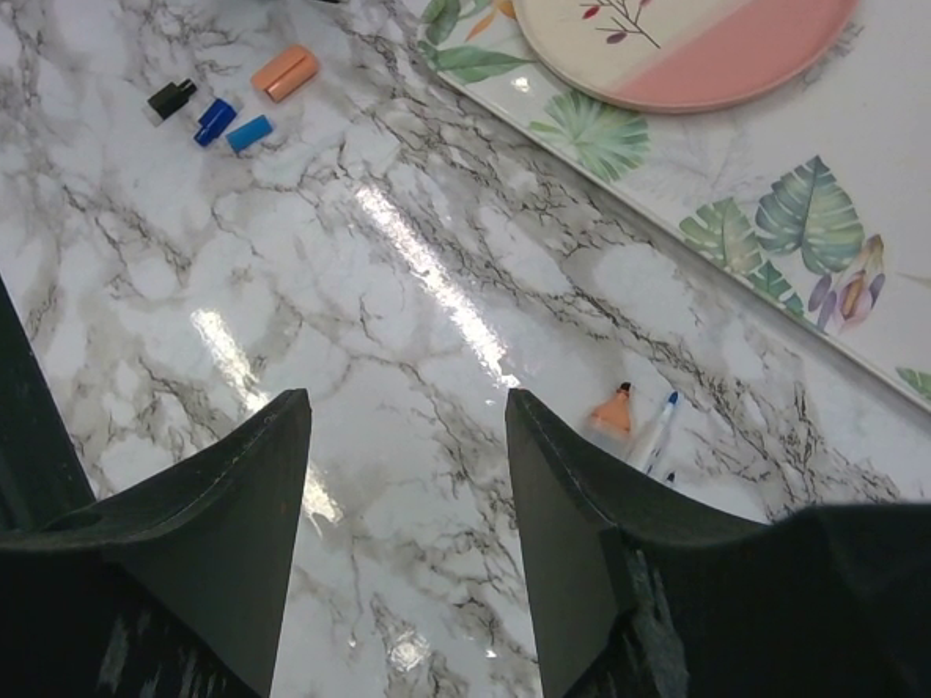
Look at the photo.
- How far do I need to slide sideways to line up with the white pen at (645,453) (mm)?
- That's 115 millimeters to the right.
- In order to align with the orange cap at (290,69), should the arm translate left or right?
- The answer is left.
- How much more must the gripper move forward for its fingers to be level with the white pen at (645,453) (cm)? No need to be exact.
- Roughly 7 centimeters ahead of the tips.
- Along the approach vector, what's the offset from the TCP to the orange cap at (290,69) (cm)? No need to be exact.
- The orange cap at (290,69) is 32 centimeters ahead.
